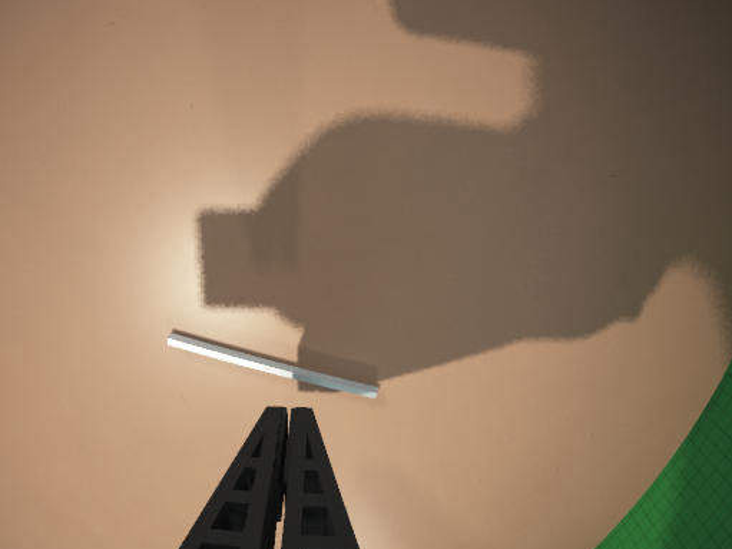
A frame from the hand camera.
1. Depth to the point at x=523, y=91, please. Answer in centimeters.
10.7 centimeters.
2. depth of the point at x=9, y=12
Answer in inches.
It's 3.0 inches away.
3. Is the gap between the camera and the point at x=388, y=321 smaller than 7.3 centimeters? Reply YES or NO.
NO
